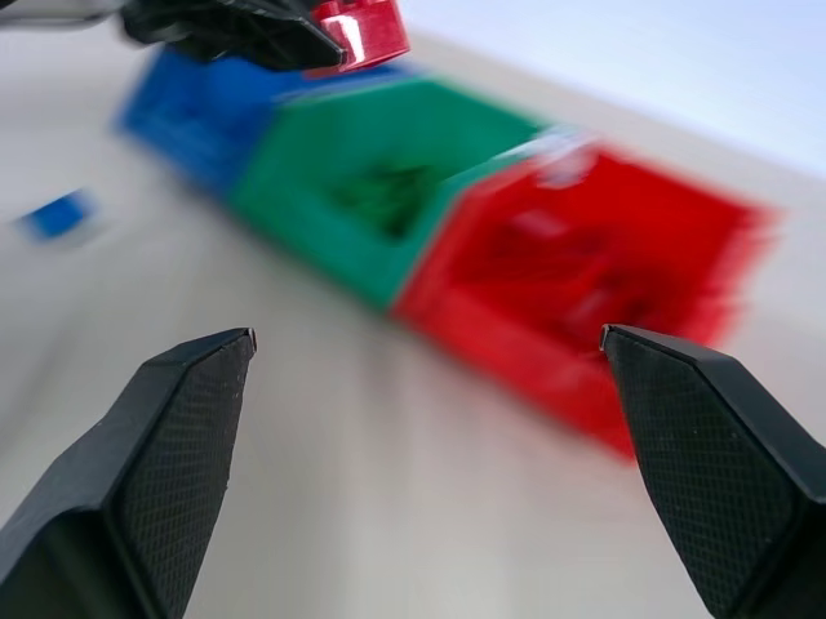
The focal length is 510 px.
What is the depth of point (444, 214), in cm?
24.4
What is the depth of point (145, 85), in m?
0.324
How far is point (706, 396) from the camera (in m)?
0.070
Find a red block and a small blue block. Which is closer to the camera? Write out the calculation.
Red block: at (532, 265), depth ≈ 25.6 cm
Small blue block: at (53, 219), depth ≈ 28.4 cm
Depths: 25.6 < 28.4
Closer: red block
